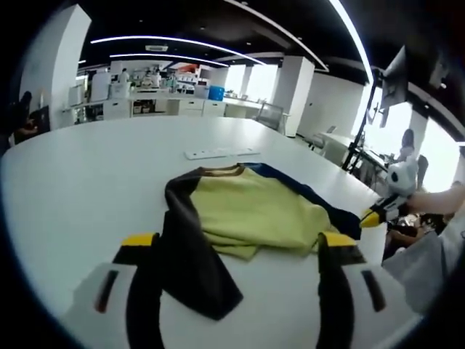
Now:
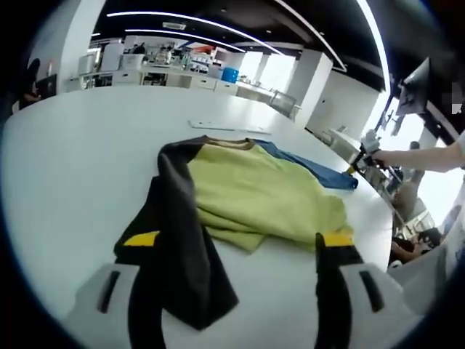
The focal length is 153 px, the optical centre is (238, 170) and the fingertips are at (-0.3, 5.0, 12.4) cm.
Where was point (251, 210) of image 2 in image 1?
[248, 228]
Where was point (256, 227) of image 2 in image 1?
[253, 241]
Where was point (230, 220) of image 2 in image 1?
[230, 238]
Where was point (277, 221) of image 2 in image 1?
[269, 234]
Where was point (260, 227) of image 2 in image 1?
[256, 241]
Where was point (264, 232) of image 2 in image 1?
[259, 243]
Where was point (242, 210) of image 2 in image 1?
[240, 229]
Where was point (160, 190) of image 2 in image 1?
[172, 222]
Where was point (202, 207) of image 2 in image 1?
[207, 230]
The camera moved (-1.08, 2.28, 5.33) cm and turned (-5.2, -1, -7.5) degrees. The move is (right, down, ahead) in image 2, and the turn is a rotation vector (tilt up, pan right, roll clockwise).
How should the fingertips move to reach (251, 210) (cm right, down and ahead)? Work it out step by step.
Match in image 1: (248, 228)
Lens distortion: small
Corrected for the turn = (248, 228) rotated by (5.2, 1, 7.5) degrees = (244, 214)
Disparity in x = 244 - 251 = -7 px, too small to triangulate
Depth ~ 20.3 cm
Right of the camera = (x - centre x) * depth / focal length = (251 - 238) * 20.3 / 153 = 1.7 cm
Down from the camera = (y - centre y) * depth / focal length = (210 - 170) * 20.3 / 153 = 5.3 cm
Offset = (right, down, depth) - fingertips = (1.7, 5.3, 20.3) - (-0.3, 5.0, 12.4) = (2.0, 0.3, 7.9) cm
Between the fingers? no
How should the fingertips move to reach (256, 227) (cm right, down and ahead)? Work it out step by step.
Match in image 1: (253, 241)
Lens distortion: too large to triangulate
Depth ~ 17.9 cm
Right of the camera ~ 2.3 cm
Down from the camera ~ 7.0 cm
Offset = (right, down, depth) - fingertips = (2.3, 7.0, 17.9) - (-0.3, 5.0, 12.4) = (2.6, 2.0, 5.5) cm
Between the fingers? no
